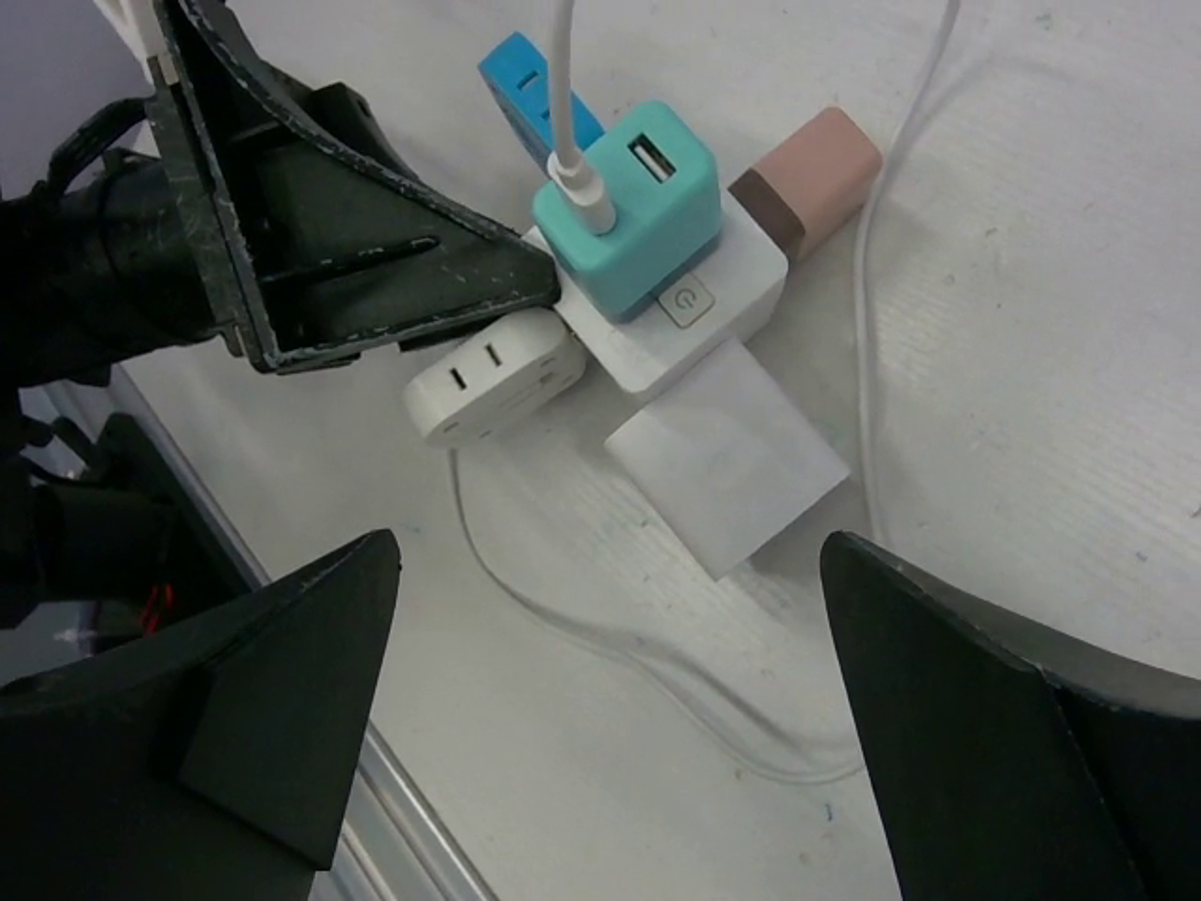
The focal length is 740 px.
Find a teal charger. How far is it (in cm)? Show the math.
Location: (657, 167)
Edge pixels: (567, 270), (708, 149)
Size in pixels = √((708 − 567)² + (270 − 149)²) = 186 px
True size ≈ 4.0 cm
Distance = focal length × true size / size in pixels = 740 × 4.0 / 186 = 15.9 cm
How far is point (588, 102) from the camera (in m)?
0.324
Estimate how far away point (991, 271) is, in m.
0.234
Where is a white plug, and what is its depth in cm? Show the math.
Location: (515, 365)
Edge pixels: (421, 431), (567, 329)
Size in pixels = √((567 − 421)² + (431 − 329)²) = 178 px
True size ≈ 5.3 cm
Distance = focal length × true size / size in pixels = 740 × 5.3 / 178 = 22.0 cm
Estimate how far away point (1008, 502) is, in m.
0.224
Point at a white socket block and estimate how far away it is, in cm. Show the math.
Location: (719, 451)
Edge pixels: (670, 388), (784, 528)
Size in pixels = √((784 − 670)² + (528 − 388)²) = 181 px
True size ≈ 5.2 cm
Distance = focal length × true size / size in pixels = 740 × 5.2 / 181 = 21.3 cm
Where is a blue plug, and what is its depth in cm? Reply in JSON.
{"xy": [515, 70], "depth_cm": 21.9}
